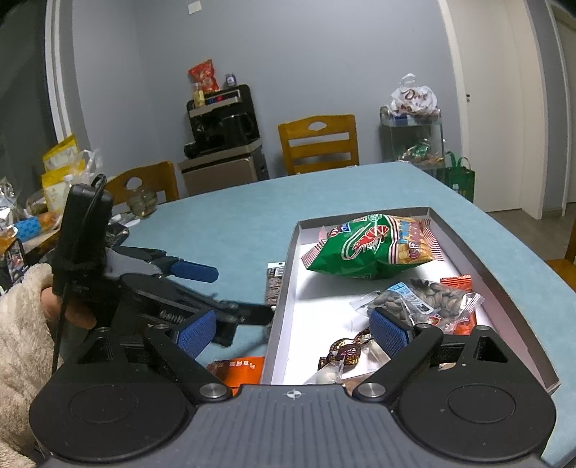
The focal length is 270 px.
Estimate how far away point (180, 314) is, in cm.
16.6
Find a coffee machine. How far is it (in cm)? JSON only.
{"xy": [223, 122], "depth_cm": 135.7}
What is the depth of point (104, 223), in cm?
14.1
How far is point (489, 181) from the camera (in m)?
1.625
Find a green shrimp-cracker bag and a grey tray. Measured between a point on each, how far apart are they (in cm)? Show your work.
Green shrimp-cracker bag: at (371, 248), depth ≈ 24.9 cm
Grey tray: at (284, 288), depth ≈ 25.4 cm
Offset across the image ≈ 9.1 cm
Depth offset = 25.4 - 24.9 = 0.5 cm
Straight-line distance = sqrt(offset across the image^2 + depth offset^2) = sqrt(9.1^2 + 0.5^2) = 9.1 cm
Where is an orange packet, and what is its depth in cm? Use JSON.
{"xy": [239, 369], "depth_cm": 18.5}
